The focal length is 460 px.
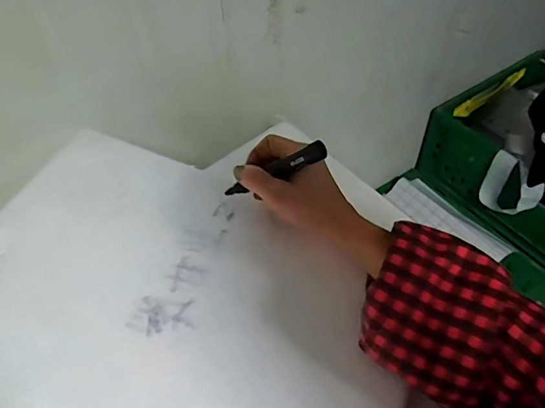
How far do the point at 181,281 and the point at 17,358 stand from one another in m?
0.145

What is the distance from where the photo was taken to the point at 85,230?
0.445 meters

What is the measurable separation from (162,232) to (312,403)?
20.9cm

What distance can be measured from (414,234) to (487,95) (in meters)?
0.946

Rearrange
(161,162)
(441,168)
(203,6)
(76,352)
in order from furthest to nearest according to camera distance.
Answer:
(441,168) → (203,6) → (161,162) → (76,352)

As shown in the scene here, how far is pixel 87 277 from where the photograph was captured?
42.0 cm

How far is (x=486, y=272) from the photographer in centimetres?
37.9

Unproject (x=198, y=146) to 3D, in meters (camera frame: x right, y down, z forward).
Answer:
(-0.108, -0.084, 0.675)

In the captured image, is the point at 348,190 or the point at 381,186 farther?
the point at 381,186

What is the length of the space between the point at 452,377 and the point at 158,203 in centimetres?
30.9

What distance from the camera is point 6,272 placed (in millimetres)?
420

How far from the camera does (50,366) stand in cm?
37.7

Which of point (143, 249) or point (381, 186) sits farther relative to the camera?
point (381, 186)

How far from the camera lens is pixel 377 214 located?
571 millimetres

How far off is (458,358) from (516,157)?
72.3cm

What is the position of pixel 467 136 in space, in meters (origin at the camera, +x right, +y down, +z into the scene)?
(0.429, -0.148, 1.017)

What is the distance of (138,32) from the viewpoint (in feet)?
1.712

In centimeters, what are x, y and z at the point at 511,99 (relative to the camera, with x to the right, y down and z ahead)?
(59.8, -26.3, 116.1)

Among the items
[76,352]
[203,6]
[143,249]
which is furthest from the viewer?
[203,6]

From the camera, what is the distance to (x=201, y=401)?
370 millimetres

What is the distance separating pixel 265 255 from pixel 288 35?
36.8cm

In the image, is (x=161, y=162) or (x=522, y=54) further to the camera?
(x=522, y=54)

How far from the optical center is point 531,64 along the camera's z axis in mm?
1321
